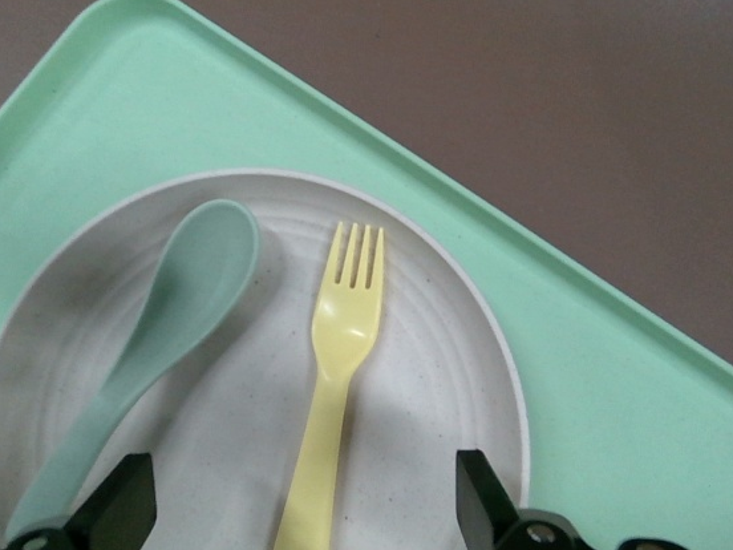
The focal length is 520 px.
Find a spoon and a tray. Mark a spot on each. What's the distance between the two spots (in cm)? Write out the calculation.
Spoon: at (209, 258), depth ≈ 19.6 cm
Tray: at (146, 96), depth ≈ 23.3 cm
Difference across the image ≈ 8.5 cm
Depth difference = 23.3 - 19.6 = 3.7 cm
Distance = √(difference across the image² + depth difference²) = √(8.5² + 3.7²) = 9.3 cm
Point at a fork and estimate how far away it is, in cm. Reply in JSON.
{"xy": [347, 311], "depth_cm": 19.9}
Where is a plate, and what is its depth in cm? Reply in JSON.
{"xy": [436, 393], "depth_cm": 20.2}
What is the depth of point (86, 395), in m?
0.20
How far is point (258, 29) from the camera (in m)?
0.24
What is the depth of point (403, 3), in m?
0.24
